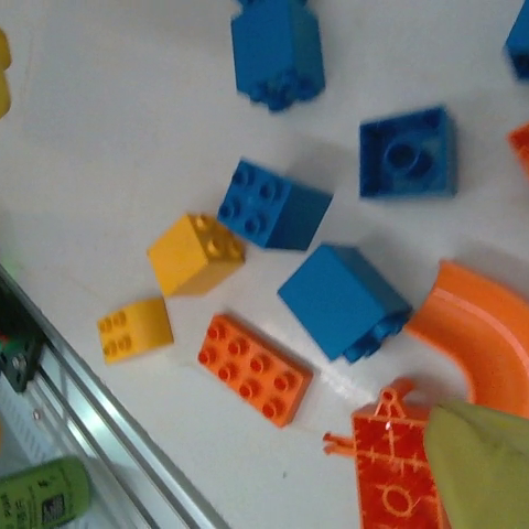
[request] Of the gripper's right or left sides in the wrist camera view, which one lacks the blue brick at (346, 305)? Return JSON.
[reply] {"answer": "left"}
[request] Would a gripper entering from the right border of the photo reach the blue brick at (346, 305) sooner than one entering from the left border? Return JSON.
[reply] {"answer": "yes"}
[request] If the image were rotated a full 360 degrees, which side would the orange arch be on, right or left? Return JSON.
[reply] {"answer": "right"}
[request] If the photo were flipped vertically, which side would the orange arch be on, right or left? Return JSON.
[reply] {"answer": "right"}
